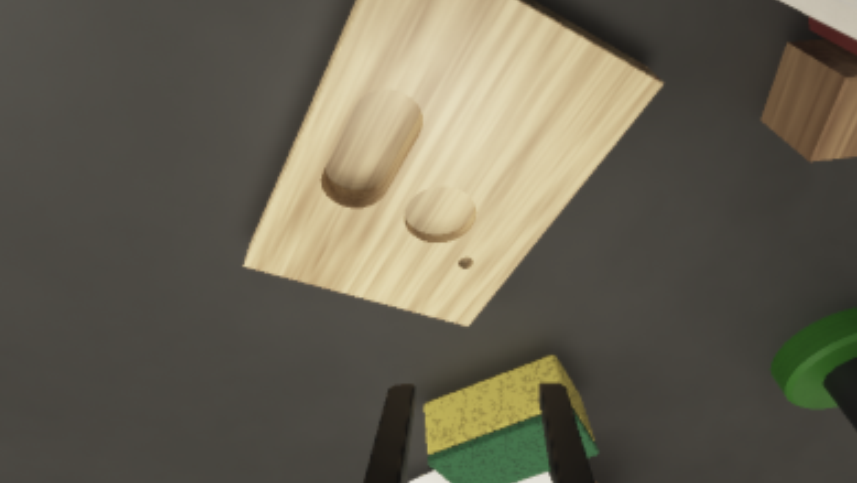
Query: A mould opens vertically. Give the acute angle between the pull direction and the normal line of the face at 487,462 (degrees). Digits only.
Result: 0
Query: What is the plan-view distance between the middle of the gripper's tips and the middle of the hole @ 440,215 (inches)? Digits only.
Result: 1.1
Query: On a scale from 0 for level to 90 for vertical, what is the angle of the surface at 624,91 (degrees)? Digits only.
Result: 0
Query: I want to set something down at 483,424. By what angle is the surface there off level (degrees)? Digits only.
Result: 89
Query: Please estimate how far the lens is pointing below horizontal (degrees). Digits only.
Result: 48
